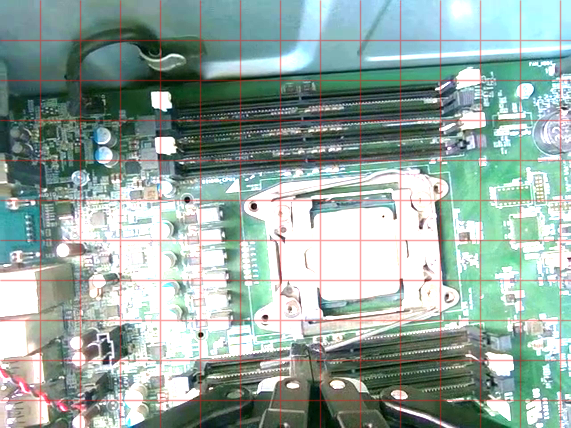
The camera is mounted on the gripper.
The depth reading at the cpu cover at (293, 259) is 17cm.
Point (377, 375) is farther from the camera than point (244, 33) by 3cm.
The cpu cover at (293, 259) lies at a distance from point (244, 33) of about 10cm.
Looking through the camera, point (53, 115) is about 17cm away.
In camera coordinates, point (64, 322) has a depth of 17cm.
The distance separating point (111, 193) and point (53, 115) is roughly 5cm.
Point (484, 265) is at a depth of 18cm.
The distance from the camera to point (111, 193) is 17cm.
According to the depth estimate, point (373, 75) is 18cm from the camera.
